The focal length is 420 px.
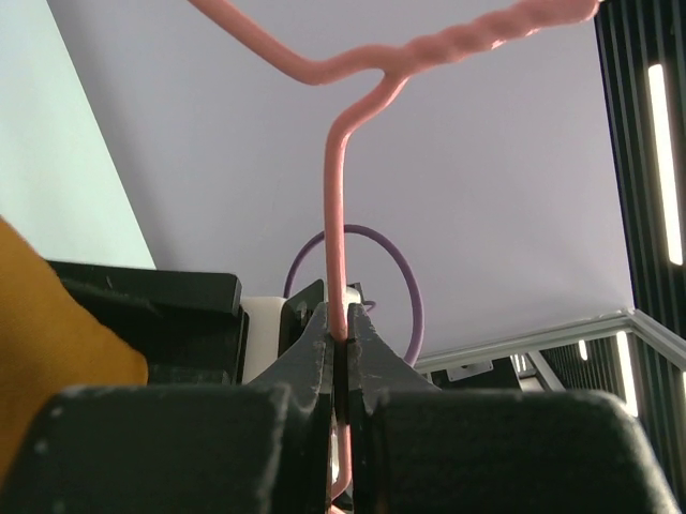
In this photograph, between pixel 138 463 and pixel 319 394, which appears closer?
pixel 138 463

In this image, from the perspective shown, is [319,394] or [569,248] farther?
[569,248]

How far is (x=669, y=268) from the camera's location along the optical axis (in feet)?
6.710

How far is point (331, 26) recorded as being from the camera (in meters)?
0.735

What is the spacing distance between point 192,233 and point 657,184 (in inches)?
87.98

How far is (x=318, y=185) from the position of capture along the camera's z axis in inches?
32.40

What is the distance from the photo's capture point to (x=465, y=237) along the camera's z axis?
811mm

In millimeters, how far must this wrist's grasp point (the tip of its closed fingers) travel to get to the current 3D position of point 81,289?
121

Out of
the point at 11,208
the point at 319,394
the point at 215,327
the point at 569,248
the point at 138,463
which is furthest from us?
the point at 569,248

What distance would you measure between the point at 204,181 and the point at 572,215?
0.719 meters

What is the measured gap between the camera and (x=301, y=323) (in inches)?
9.10

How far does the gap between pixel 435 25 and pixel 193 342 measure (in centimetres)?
71.7

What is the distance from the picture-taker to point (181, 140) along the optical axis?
833 millimetres

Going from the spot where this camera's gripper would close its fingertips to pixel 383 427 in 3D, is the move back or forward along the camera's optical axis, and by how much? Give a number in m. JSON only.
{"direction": "back", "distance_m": 0.115}

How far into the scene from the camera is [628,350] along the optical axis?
2.551 metres

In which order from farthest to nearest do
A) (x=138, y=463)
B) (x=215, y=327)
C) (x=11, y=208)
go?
1. (x=11, y=208)
2. (x=215, y=327)
3. (x=138, y=463)

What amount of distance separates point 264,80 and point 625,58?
2.297m

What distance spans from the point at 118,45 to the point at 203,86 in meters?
0.181

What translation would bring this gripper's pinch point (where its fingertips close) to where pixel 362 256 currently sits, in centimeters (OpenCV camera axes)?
(3.4, -2.6, 70.3)

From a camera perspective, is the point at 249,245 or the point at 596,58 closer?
the point at 596,58

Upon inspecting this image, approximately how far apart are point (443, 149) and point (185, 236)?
21.90 inches

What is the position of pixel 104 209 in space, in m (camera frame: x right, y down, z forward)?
(-0.454, -0.096, 0.779)

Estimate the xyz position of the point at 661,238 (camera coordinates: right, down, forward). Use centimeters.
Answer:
(159.4, -11.2, 209.6)

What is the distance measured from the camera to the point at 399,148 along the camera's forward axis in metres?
0.781

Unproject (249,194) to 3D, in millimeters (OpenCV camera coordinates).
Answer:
(-197, -134, 848)

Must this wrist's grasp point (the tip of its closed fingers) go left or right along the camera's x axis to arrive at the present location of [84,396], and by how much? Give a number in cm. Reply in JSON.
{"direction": "left", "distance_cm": 2.0}

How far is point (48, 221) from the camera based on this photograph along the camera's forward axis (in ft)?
2.132
